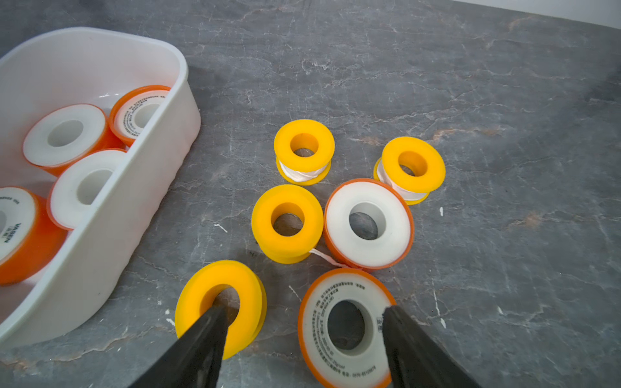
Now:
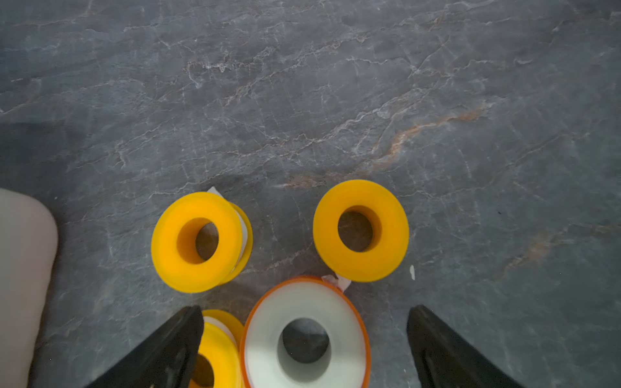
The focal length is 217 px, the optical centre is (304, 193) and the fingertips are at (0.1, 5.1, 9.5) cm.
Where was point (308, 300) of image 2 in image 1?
[373, 193]
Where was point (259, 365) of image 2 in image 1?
[335, 220]
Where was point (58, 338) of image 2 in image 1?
[182, 189]
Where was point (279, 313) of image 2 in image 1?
[353, 197]
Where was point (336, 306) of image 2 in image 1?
[392, 202]
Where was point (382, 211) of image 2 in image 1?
[428, 158]
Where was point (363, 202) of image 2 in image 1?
[415, 150]
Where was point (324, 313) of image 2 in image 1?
[383, 203]
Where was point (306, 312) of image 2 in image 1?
[371, 201]
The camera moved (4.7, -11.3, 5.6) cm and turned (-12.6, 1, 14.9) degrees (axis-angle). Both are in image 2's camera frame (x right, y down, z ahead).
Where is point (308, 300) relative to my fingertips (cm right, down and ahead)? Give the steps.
Same point in image 1: (373, 193)
Lens distortion: small
Without the rotation = (373, 193) rotated by (12.6, -1, -14.9) degrees = (362, 127)
Parallax in y = 127 - 300 = -173 px
Pixels from centre = 127 - 193 = -66 px
Depth = (focal length × move down - pixels from centre × move ahead) / parallax = (217 × (-11.3) - (-66) × 5.6) / (-173) = (-2452.1 - (-369.6)) / (-173) = -2082.5 / (-173) = 12.0 cm
Right of the camera ≈ 0.2 cm
Down from the camera ≈ 5.5 cm
From the fingertips = (right, down, depth) - fingertips = (0.2, 5.5, 12.0) - (0.1, 5.1, 9.5) = (0.1, 0.4, 2.5) cm
Between the fingers? no
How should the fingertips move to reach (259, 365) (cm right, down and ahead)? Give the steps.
Same point in image 1: (335, 220)
Lens distortion: small
Without the rotation = (335, 220) rotated by (12.6, -1, -14.9) degrees = (331, 164)
Parallax in y = 164 - 365 = -201 px
Pixels from centre = 164 - 193 = -29 px
Depth = (focal length × move down - pixels from centre × move ahead) / parallax = (217 × (-11.3) - (-29) × 5.6) / (-201) = (-2452.1 - (-162.4)) / (-201) = -2289.7 / (-201) = 11.4 cm
Right of the camera ≈ -2.3 cm
Down from the camera ≈ 8.4 cm
From the fingertips = (right, down, depth) - fingertips = (-2.3, 8.4, 11.4) - (0.1, 5.1, 9.5) = (-2.4, 3.3, 1.9) cm
Between the fingers? no
